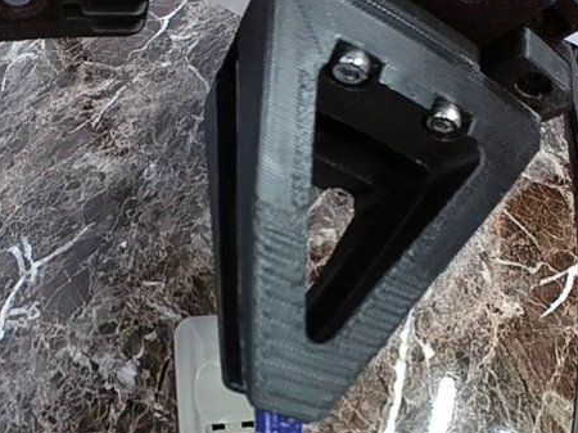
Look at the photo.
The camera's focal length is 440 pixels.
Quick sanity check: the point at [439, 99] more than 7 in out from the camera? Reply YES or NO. NO.
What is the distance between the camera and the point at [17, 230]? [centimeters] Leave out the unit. 24.3
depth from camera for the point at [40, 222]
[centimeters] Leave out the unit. 24.8
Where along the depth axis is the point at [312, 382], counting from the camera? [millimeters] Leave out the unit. 76
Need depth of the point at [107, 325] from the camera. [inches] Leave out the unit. 8.5
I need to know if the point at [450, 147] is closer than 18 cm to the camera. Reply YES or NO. YES.
